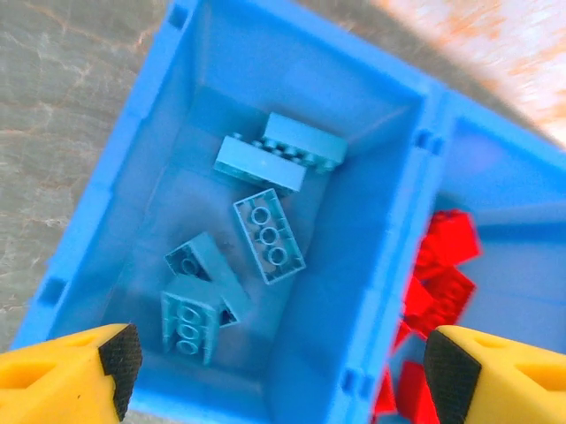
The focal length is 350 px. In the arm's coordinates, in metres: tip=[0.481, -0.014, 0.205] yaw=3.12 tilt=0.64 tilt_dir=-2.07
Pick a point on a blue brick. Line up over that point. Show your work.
Blue brick: pixel (270, 238)
Spot straight below the gripper: (214, 287)
Gap right in the picture ≈ 0.042 m
Gap up in the picture ≈ 0.033 m
Picture right, in the arm's axes = (cos(yaw), sin(yaw)) = (cos(3.12), sin(3.12)) = (-1.000, 0.022)
Picture up, in the arm's axes = (-sin(yaw), cos(yaw)) = (-0.022, -1.000)
Move = gap right × picture right + gap up × picture up = 0.042 × (-1.000, 0.022) + 0.033 × (-0.022, -1.000) = (-0.043, -0.032) m
New position = tip + move = (0.481, -0.014) + (-0.043, -0.032) = (0.438, -0.046) m
Length of the move = √((-0.043)² + (-0.032)²) = 0.054 m
Lined up before moving (within 0.02 m)? 0.054 ≥ 0.02, so no
